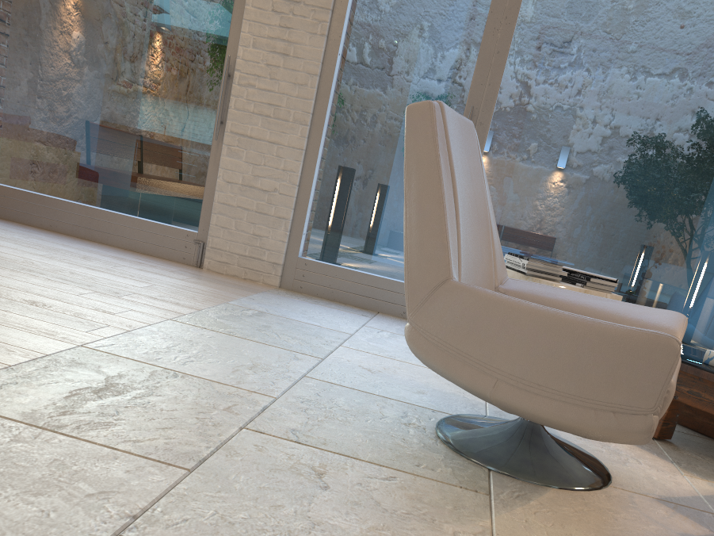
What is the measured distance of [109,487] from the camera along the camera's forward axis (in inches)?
53.2

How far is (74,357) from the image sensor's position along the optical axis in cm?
217

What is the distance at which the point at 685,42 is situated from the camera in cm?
426

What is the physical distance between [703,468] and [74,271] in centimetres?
306

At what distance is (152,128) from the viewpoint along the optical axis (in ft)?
15.8

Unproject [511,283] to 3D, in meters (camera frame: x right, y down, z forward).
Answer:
(0.56, 0.06, 2.52)

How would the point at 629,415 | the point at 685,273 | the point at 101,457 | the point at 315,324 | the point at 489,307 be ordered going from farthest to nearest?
the point at 685,273, the point at 315,324, the point at 489,307, the point at 629,415, the point at 101,457

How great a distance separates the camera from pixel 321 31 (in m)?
4.50

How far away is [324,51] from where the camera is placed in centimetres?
454

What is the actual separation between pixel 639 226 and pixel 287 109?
2.29 m

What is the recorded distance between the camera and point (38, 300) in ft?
9.26

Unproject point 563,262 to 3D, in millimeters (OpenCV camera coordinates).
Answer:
(1298, -26, 4418)

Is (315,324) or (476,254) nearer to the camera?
(476,254)

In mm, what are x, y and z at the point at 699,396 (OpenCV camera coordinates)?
(1329, 493, 2644)

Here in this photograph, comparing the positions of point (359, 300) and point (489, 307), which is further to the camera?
point (359, 300)

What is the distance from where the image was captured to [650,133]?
4.31 metres

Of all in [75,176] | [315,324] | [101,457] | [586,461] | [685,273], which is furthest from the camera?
[75,176]

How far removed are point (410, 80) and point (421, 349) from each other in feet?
9.52

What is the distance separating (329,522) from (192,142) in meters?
3.78

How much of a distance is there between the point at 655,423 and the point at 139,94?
4150 millimetres

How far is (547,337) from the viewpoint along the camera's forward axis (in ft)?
5.61

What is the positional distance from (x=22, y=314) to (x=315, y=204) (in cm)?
240

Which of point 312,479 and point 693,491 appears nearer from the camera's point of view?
point 312,479
